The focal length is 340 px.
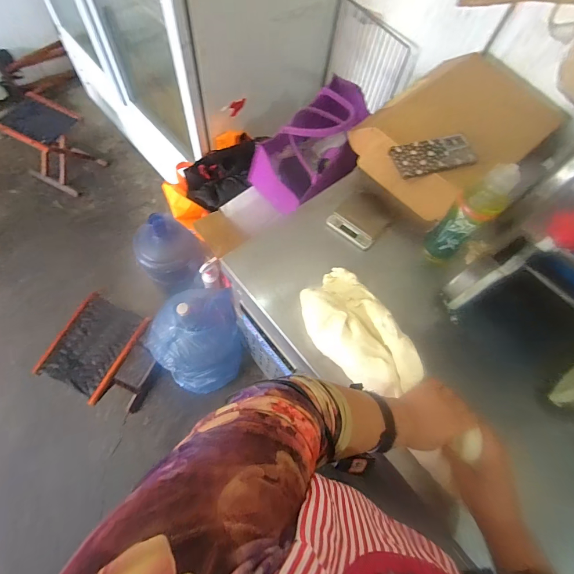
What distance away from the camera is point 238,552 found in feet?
0.484

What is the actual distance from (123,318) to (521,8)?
1.332m

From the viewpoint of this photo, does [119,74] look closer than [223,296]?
No

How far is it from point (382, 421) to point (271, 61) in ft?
3.549

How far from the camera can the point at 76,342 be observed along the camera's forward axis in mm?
1095

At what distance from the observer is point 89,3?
1.080 meters

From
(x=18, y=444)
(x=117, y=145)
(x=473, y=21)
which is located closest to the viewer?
(x=473, y=21)

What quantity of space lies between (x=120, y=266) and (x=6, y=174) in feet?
2.747

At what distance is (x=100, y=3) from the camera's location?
3.564ft

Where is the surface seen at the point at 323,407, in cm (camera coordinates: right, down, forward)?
(3.6, 12.3, 34.4)

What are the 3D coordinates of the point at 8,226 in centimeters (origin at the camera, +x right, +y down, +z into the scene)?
(-134.6, -29.2, 156.4)

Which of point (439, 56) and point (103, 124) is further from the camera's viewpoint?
point (103, 124)

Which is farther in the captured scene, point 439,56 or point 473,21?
point 439,56

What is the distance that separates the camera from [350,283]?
634mm

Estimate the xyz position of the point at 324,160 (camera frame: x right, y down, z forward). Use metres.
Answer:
(0.090, -0.307, 0.824)

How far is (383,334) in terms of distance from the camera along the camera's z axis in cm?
56.0

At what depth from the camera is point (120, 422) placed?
123.8 cm

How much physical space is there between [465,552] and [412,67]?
44.42 inches

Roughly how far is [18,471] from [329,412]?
138.2 centimetres

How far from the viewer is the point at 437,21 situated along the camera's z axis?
2.858 ft

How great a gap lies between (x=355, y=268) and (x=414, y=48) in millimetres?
697

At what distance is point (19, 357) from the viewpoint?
1.362 metres

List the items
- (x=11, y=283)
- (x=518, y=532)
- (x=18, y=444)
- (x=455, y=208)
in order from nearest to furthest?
1. (x=518, y=532)
2. (x=455, y=208)
3. (x=18, y=444)
4. (x=11, y=283)
